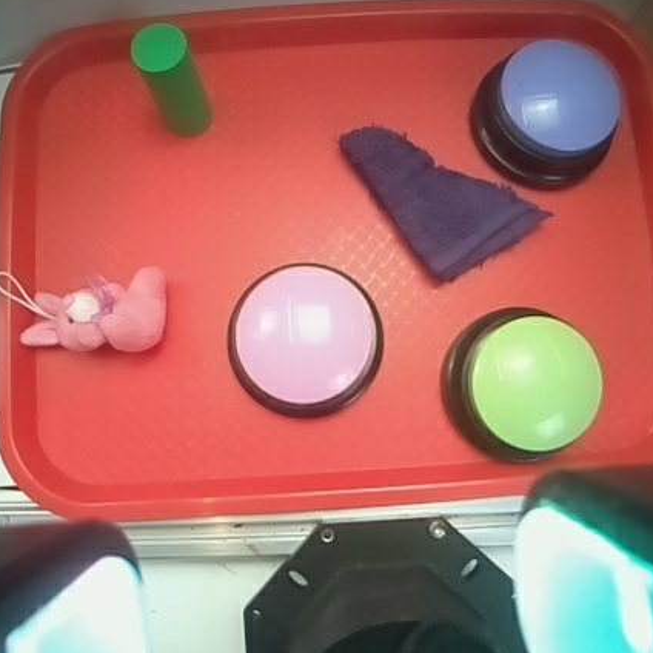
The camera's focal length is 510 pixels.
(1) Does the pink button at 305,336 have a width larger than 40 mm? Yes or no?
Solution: Yes.
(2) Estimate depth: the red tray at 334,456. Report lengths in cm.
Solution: 28.3 cm.
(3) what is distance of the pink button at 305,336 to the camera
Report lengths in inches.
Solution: 10.3 in.
